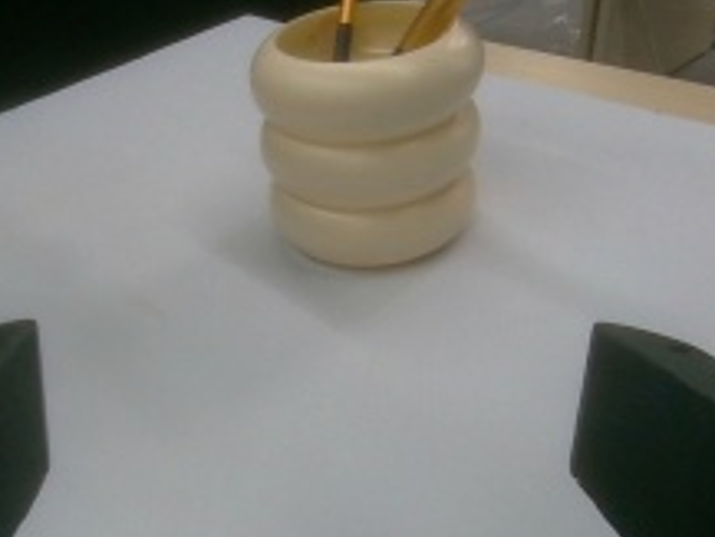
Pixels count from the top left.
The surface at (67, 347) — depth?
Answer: 31.4 centimeters
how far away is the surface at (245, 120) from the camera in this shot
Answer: 50.1 centimeters
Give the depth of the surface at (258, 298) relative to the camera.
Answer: 33.8 centimeters
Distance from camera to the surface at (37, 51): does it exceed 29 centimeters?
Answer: yes
